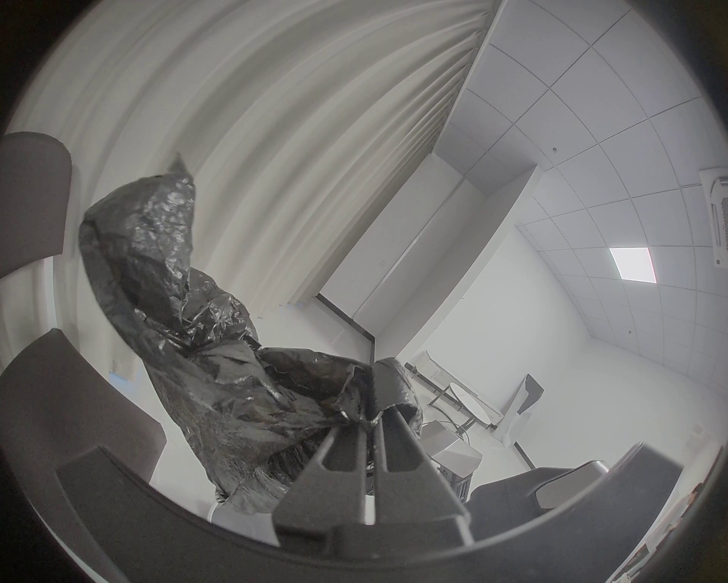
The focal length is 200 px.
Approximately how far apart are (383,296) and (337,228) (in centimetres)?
145.1

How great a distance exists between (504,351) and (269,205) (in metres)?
3.581

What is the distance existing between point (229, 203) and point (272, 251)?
0.510 m

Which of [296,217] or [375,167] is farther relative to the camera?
[375,167]

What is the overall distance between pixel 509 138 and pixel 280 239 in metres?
2.462

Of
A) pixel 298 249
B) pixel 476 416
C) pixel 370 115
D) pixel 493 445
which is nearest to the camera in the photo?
pixel 370 115

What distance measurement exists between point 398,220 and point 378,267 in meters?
0.767

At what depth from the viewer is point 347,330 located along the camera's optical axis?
8.867ft

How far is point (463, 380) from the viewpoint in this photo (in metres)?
2.747

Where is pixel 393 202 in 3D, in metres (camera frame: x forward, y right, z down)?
(2.781, 0.453, -1.364)

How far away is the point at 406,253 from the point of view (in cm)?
283.2

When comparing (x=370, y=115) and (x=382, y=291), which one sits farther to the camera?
(x=382, y=291)

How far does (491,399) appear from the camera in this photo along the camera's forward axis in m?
2.731

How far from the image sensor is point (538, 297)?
2.602 meters

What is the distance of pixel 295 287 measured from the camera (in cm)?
189.8

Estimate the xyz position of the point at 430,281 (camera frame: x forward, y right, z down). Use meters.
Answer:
(2.477, 0.866, -0.144)

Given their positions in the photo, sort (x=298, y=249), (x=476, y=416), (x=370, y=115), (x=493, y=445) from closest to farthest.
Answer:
(x=370, y=115), (x=298, y=249), (x=476, y=416), (x=493, y=445)

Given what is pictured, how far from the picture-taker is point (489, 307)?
8.756 feet

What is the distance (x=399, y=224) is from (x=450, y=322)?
1641mm

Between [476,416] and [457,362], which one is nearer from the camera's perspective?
[476,416]

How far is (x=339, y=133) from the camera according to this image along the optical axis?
2.348ft

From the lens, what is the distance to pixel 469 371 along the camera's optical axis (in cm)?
273.7

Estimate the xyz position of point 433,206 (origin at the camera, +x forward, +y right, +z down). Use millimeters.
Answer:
(2740, 1056, -1304)
